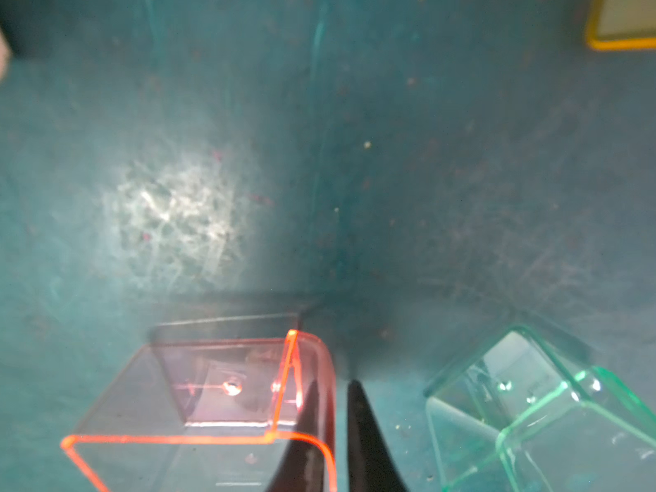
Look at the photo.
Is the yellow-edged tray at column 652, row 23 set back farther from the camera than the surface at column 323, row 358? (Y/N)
N.
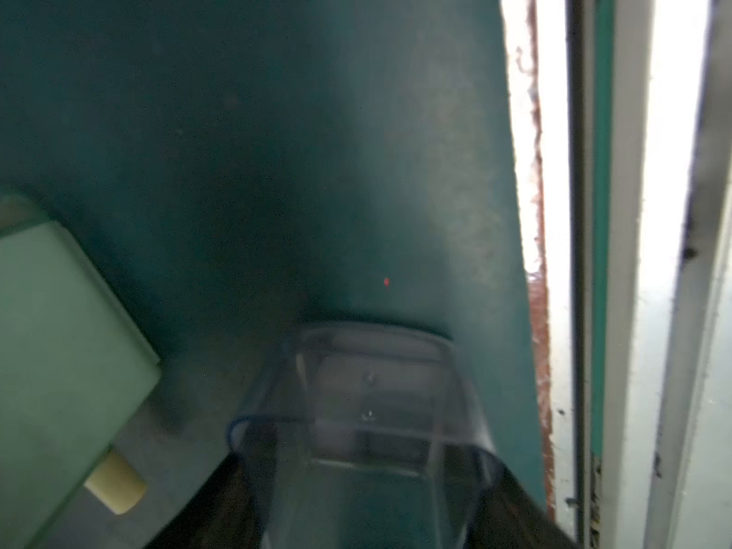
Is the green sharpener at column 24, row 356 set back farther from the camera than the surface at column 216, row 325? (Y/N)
N.
